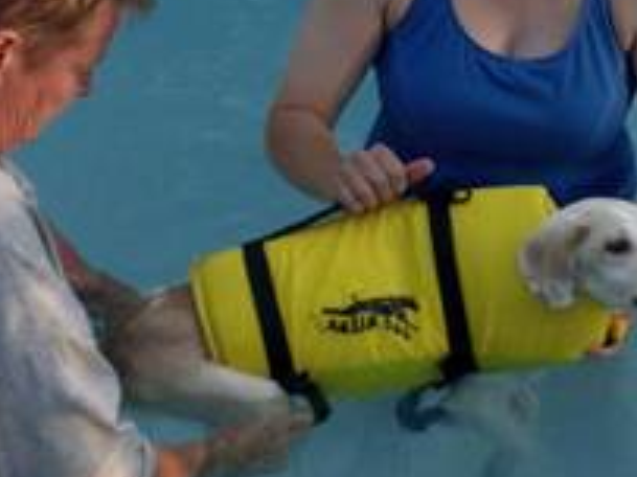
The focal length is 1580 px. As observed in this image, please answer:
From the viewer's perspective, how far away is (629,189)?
344 cm

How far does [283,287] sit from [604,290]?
1.99ft

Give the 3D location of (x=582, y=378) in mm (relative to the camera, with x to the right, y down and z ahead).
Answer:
(635, 337, 3763)

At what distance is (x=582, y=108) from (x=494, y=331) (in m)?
0.48

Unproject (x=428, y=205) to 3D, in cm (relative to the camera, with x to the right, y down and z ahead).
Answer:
(21, -6, 302)

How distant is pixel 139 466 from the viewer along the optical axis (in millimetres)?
2247

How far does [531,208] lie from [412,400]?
657 mm

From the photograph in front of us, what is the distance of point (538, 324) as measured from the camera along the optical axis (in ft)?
9.95

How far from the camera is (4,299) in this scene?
1944 millimetres

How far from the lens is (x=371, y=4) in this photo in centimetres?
317

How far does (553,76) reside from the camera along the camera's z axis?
3.09m

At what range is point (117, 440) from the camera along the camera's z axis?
2.18 m

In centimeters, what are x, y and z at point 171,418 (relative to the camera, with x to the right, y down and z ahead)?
(-30, 37, 326)

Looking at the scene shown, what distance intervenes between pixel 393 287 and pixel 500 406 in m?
0.64

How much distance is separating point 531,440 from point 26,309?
6.28 feet

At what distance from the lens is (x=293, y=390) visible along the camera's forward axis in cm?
310

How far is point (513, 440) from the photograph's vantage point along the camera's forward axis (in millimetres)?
3563
